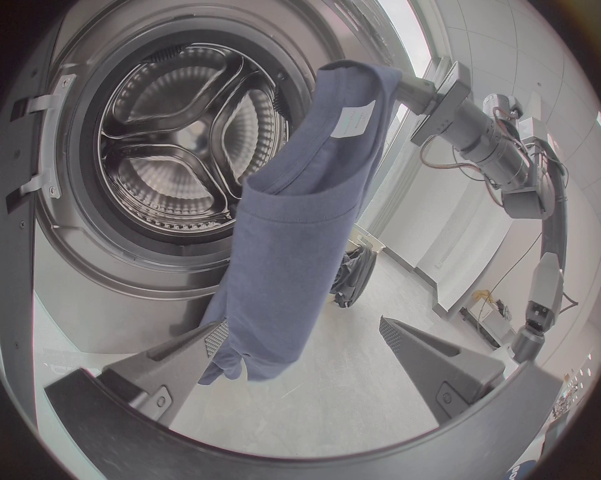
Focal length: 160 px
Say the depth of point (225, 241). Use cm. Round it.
About 26 cm
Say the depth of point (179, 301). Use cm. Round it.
About 23 cm
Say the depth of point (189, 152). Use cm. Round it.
About 34 cm
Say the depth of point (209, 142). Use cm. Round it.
About 35 cm
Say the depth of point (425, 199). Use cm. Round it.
About 181 cm
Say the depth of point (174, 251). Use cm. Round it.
About 20 cm
